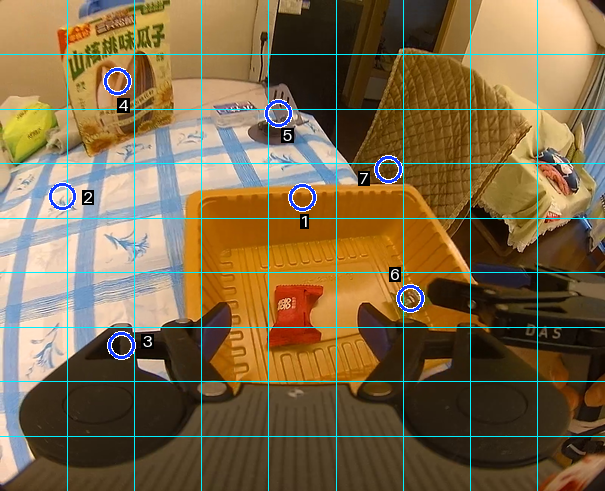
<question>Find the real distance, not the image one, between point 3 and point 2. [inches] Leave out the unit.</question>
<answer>16.0</answer>
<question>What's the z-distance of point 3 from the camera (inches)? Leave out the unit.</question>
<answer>2.9</answer>
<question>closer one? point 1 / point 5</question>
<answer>point 1</answer>
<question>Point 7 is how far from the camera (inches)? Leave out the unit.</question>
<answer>33.0</answer>
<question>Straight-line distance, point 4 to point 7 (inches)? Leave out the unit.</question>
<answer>30.2</answer>
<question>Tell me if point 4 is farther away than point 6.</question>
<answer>yes</answer>
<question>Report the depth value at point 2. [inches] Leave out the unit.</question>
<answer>12.7</answer>
